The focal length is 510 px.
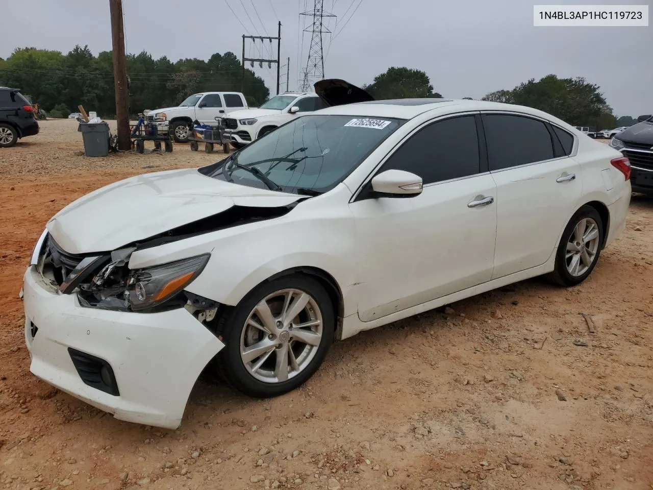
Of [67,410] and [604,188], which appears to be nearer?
[67,410]

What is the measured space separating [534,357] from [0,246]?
5352mm

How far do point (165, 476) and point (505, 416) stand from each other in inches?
71.0

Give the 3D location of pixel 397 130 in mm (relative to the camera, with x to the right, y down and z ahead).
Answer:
(468, -754, 3381)

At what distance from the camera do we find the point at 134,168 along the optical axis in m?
12.0

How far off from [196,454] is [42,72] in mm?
89899

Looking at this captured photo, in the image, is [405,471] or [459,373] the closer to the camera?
[405,471]

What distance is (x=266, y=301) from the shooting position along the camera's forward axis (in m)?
2.73

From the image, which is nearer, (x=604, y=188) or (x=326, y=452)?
(x=326, y=452)

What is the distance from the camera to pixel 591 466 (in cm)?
247

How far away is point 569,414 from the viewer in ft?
9.47

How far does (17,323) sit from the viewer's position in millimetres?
3713

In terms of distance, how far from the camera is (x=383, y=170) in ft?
10.5

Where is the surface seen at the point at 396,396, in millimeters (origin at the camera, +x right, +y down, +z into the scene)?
(408, 889, 3008)

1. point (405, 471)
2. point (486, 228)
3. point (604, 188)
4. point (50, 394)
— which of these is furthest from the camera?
point (604, 188)

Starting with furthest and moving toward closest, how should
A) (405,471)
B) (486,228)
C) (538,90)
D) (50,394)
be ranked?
(538,90), (486,228), (50,394), (405,471)

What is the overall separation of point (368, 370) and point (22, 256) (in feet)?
12.7

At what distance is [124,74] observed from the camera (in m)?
14.6

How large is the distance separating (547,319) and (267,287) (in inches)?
100.0

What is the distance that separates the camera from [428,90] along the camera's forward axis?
2135 inches

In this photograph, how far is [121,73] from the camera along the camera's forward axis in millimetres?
14531

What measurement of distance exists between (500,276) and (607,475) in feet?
5.64

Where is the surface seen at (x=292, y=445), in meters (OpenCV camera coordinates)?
(-0.17, 1.00, 2.57)
